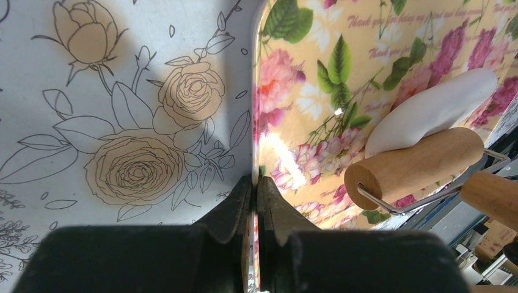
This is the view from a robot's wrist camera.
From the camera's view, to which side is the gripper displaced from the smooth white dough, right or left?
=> left
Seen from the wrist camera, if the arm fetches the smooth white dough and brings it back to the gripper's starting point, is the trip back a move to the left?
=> yes
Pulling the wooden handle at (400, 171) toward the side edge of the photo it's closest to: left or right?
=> right
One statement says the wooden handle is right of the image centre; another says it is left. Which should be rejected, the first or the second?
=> the second
